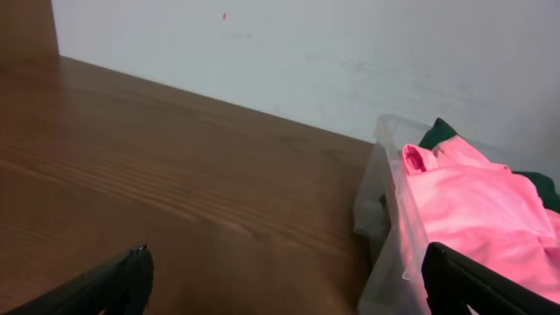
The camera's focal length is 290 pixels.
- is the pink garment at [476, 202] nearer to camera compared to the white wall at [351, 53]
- Yes
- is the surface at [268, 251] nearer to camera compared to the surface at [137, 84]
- Yes
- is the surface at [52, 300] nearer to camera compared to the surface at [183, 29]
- Yes
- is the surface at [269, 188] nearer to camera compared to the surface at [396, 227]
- No
